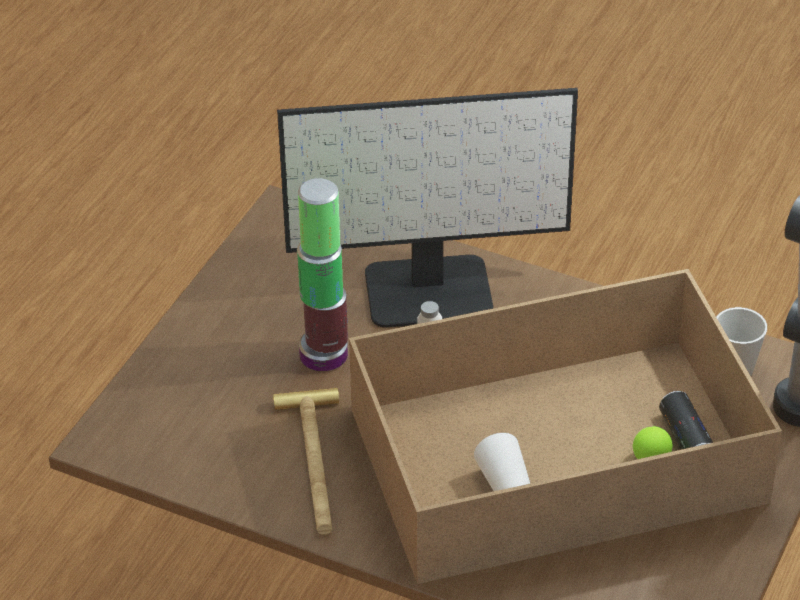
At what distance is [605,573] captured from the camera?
134.23 inches

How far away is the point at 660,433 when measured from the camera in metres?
3.541

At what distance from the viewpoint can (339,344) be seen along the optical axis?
3.725m

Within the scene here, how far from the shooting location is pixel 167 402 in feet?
12.136

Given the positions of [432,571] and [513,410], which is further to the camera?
[513,410]

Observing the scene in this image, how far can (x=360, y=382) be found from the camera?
3.542 m

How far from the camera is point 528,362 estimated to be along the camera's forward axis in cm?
371.5

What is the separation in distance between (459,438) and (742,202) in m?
1.861

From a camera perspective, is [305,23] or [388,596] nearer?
[388,596]

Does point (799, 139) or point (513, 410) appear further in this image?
point (799, 139)

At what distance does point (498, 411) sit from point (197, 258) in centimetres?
163.0

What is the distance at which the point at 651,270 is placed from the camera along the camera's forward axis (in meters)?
5.088

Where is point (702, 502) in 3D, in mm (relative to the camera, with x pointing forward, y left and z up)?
(3463, -486, -325)

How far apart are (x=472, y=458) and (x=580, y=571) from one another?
294 millimetres

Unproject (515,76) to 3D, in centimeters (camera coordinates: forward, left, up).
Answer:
(565.3, -30.3, 58.6)

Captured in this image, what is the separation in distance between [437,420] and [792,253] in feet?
5.701

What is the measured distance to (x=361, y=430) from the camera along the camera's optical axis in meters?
3.624
